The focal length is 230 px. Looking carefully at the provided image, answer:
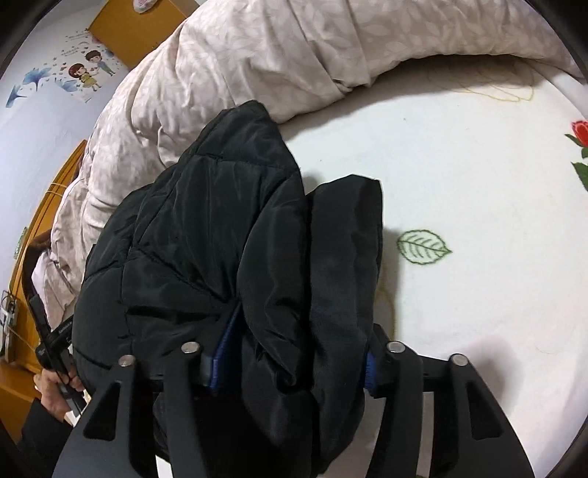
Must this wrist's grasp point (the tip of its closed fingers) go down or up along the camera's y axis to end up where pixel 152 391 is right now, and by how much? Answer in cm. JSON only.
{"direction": "down", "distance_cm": 1.8}

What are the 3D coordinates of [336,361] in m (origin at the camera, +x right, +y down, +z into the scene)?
(0.018, 0.046, 0.081)

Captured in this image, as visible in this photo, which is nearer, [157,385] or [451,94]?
[157,385]

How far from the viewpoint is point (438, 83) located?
186mm

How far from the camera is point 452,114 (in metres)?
0.163

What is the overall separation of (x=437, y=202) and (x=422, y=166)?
0.040 metres

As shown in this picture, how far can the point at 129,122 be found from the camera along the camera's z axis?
0.263m

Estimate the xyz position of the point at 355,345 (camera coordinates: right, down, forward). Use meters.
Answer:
(0.025, 0.040, 0.083)

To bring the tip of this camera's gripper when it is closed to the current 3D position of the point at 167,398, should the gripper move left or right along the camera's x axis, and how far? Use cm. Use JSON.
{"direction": "left", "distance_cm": 3.9}

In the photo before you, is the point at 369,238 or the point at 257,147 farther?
the point at 257,147

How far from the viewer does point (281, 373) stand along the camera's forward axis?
0.277 feet

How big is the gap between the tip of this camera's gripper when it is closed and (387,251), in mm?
78

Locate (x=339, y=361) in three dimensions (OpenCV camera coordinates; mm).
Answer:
(19, 46, 81)

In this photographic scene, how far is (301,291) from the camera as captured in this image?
98mm

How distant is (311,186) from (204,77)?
0.705 feet

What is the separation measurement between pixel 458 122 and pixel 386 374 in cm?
23.4

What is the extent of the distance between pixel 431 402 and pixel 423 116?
0.254 metres

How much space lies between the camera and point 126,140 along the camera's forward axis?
0.277m

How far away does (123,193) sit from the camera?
33.2 cm

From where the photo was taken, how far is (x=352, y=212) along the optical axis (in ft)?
0.346

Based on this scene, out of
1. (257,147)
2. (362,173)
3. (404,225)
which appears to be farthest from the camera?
(362,173)

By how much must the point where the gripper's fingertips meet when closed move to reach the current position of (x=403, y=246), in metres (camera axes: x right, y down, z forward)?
(0.078, -0.037, 0.018)

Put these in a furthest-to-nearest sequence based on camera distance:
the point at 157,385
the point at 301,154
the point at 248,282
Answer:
the point at 301,154 → the point at 248,282 → the point at 157,385

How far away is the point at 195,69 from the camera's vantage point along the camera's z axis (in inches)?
8.64

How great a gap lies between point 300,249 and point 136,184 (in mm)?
377

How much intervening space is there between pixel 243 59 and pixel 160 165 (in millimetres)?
218

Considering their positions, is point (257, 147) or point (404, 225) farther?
point (404, 225)
